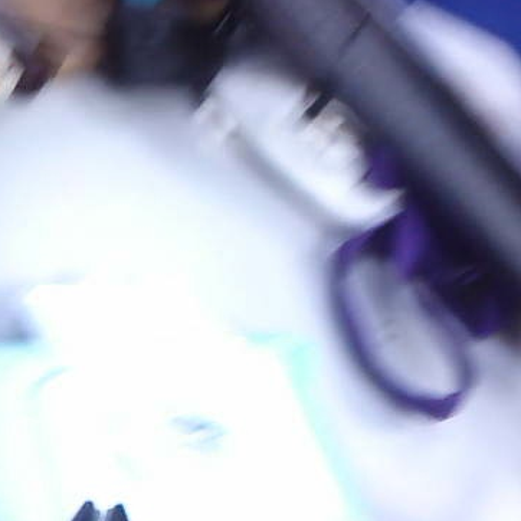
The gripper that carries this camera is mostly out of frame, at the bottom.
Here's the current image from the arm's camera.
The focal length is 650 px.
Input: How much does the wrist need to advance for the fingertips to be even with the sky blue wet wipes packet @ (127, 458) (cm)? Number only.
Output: 10.8
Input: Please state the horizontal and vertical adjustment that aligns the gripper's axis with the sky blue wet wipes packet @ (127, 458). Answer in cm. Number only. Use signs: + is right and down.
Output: -0.6, 10.2
